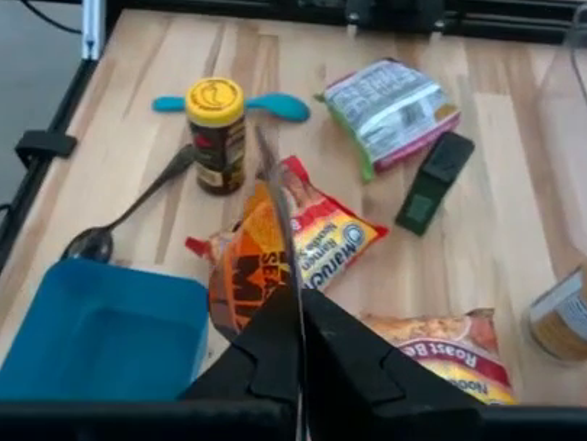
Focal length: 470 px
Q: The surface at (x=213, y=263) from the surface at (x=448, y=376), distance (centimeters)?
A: 19.8 cm
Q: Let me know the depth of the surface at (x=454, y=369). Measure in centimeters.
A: 33.5 cm
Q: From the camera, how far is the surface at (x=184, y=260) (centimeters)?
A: 42.1 cm
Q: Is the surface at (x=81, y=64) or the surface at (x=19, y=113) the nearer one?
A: the surface at (x=81, y=64)
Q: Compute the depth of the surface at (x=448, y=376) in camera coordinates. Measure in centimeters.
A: 33.1 cm
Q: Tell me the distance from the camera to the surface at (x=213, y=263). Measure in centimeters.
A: 39.3 cm
